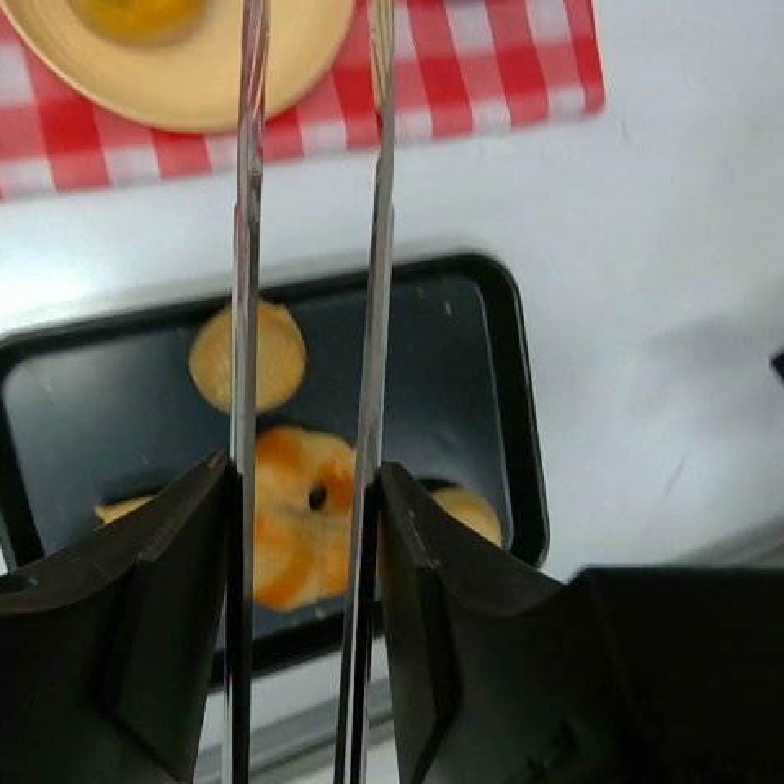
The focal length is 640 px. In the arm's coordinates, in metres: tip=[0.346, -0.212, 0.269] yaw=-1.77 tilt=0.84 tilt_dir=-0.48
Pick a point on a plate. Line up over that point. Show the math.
Plate: at (198, 84)
Where the gripper would land: (197, 393)
Error right in the picture ≈ 0.001 m
Error up in the picture ≈ 0.173 m
Picture right, in the arm's axes = (cos(yaw), sin(yaw)) = (cos(-1.77), sin(-1.77)) = (-0.198, -0.980)
Picture up, in the arm's axes = (-sin(yaw), cos(yaw)) = (0.980, -0.198)
Move = error right * picture right + error up * picture up = 0.001 * (-0.198, -0.980) + 0.173 * (0.980, -0.198) = (0.169, -0.035) m
Target = tip + move = (0.346, -0.212) + (0.169, -0.035) = (0.515, -0.247) m
Length of the move = sqrt(0.169^2 + (-0.035)^2) = 0.173 m
Lined up before the move (within 0.02 m)? 0.173 >= 0.02, so no
